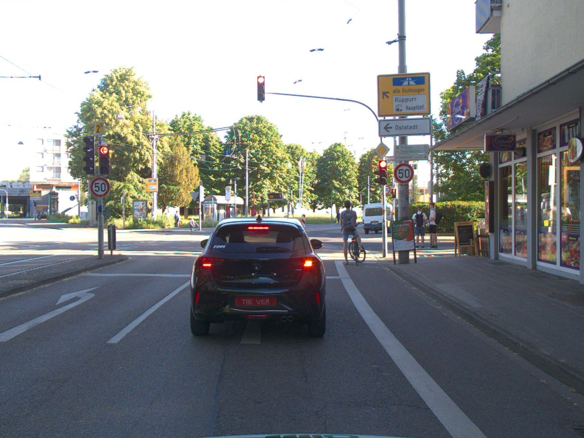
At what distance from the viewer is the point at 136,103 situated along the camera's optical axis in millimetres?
58020

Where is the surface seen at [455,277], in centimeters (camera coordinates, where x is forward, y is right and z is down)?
(1275, 352, 119)

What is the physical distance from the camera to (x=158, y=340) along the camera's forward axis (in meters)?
7.01

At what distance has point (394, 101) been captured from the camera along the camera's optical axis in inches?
693

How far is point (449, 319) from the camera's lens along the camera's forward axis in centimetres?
869

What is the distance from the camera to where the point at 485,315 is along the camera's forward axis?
326 inches

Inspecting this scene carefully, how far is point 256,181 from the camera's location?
3009 inches

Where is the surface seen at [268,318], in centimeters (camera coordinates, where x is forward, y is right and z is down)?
(683, -27, 110)

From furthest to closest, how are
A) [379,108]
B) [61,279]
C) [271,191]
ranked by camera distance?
[271,191] > [379,108] > [61,279]

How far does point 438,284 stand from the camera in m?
11.7

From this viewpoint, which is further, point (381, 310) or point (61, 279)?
point (61, 279)

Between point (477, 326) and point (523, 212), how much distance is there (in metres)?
8.33

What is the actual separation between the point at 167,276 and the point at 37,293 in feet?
11.5

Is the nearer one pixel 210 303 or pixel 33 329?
pixel 210 303

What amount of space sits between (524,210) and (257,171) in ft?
201

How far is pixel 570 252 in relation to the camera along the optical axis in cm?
1204

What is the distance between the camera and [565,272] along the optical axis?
40.3ft

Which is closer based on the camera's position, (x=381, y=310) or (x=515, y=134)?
(x=381, y=310)

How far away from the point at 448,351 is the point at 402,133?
38.1 ft

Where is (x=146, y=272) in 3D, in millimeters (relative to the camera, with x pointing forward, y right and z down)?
(14726, -3647, 1275)

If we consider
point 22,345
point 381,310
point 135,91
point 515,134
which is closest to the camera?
point 22,345

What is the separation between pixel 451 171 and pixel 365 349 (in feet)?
121

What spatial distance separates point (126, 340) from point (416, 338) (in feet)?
11.5
